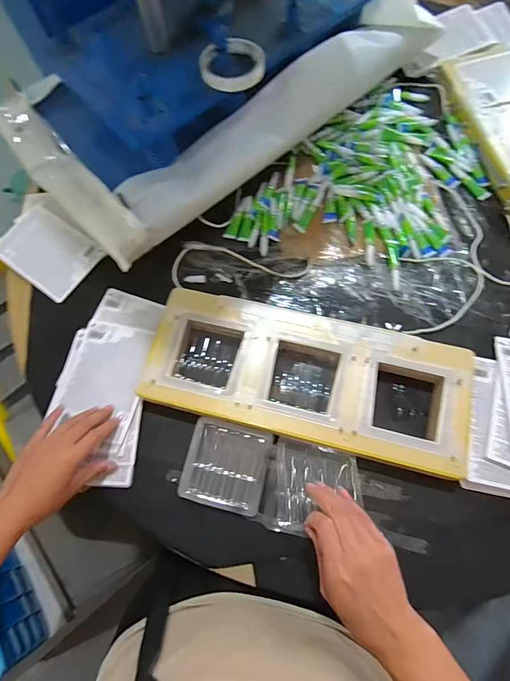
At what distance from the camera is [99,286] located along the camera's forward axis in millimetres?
586

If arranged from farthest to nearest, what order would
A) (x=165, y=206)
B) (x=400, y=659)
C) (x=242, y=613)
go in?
(x=165, y=206), (x=242, y=613), (x=400, y=659)

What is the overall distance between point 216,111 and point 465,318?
48.3 cm

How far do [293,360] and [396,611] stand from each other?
293mm

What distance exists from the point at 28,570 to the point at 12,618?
85mm

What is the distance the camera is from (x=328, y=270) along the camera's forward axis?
57.9 centimetres

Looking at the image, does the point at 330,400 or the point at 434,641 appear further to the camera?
the point at 330,400

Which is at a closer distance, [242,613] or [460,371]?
[242,613]

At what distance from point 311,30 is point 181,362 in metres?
0.543

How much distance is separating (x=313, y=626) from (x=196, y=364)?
0.324m

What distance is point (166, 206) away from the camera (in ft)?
1.788

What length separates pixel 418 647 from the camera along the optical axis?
1.041 feet

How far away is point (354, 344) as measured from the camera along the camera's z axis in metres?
0.498

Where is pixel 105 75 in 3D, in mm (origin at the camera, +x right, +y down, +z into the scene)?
(-219, -387, 538)

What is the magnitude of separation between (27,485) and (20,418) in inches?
12.06

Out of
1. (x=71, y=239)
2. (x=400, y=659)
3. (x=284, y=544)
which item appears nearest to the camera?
(x=400, y=659)

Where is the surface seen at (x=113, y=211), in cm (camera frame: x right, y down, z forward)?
(-20.6, -18.8, 53.5)

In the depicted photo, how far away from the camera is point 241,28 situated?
0.585 metres

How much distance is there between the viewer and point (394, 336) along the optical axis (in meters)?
0.498

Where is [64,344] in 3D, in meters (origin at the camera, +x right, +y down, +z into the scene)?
(-0.288, 0.006, 0.554)

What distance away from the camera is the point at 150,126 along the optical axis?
509 mm

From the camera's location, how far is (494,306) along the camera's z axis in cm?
54.7

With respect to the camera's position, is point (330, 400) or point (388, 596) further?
point (330, 400)
